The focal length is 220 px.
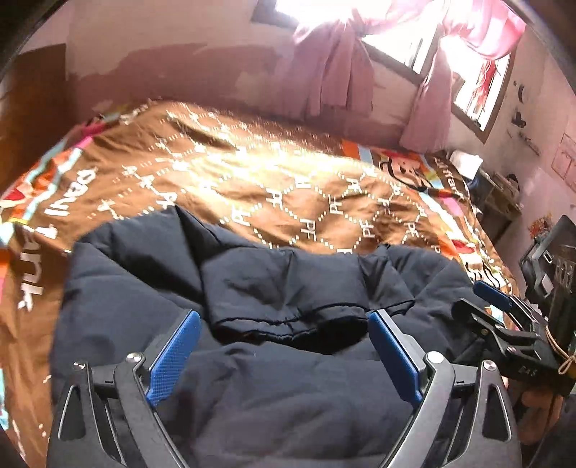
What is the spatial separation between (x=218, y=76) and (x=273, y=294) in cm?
97.2

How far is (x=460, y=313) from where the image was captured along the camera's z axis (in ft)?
0.64

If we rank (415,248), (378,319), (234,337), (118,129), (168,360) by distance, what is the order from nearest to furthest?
1. (168,360)
2. (378,319)
3. (234,337)
4. (415,248)
5. (118,129)

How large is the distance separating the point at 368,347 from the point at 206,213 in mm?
246

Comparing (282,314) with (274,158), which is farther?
(274,158)

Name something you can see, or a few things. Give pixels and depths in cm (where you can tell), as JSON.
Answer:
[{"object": "windows", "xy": [464, 68]}, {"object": "bedspread", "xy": [273, 169], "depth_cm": 39.6}]

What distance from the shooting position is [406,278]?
0.27 meters

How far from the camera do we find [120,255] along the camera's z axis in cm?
15.6

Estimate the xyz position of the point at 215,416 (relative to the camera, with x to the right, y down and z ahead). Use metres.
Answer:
(-0.040, 0.095, 0.097)

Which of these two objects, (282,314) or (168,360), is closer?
(168,360)

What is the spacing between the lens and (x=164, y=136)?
1.509 ft

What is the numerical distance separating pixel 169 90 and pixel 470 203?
5.212 feet

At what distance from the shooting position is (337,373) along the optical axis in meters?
0.14

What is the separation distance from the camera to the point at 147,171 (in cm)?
32.2

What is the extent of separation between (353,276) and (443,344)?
0.14 metres

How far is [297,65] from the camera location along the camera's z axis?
0.67 meters

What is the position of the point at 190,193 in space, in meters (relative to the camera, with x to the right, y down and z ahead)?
(-0.131, -0.080, 0.287)

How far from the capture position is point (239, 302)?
168mm
